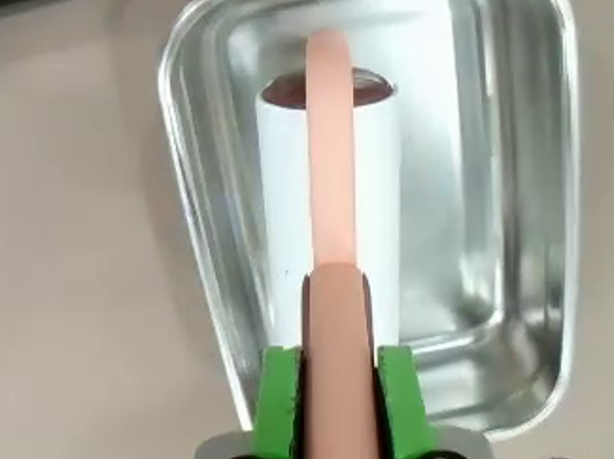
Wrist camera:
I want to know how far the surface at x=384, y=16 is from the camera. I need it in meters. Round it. Close to 0.24 meters.
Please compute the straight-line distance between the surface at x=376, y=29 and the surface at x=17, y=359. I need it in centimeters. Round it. roughly 22 centimeters
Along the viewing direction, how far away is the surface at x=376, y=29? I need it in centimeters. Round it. That's 24 centimeters.
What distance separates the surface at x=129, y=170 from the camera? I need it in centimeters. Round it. Depth: 26 centimeters.
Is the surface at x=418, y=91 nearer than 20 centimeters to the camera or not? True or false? False.
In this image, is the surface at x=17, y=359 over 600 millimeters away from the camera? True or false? False.
